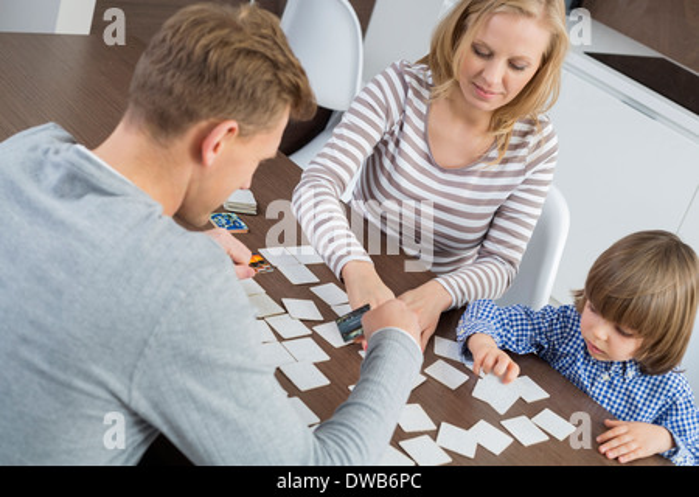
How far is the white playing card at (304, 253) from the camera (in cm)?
181.9
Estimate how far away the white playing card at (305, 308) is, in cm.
162.6
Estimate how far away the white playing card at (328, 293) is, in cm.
171.0
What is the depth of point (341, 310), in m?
1.668
